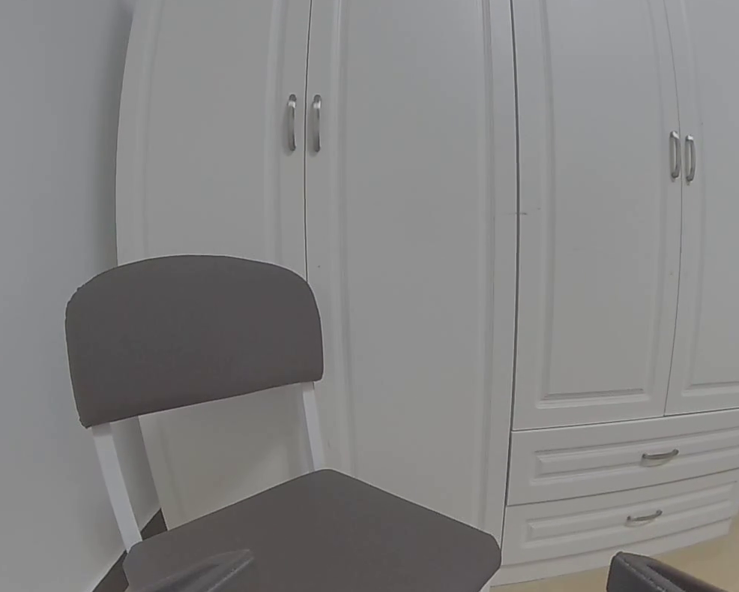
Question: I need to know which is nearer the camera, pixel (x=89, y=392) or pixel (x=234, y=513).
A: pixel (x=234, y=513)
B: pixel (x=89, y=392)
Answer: B: pixel (x=89, y=392)

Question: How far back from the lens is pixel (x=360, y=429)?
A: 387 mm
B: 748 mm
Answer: B: 748 mm

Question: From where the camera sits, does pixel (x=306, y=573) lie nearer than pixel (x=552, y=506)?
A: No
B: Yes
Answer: B: Yes

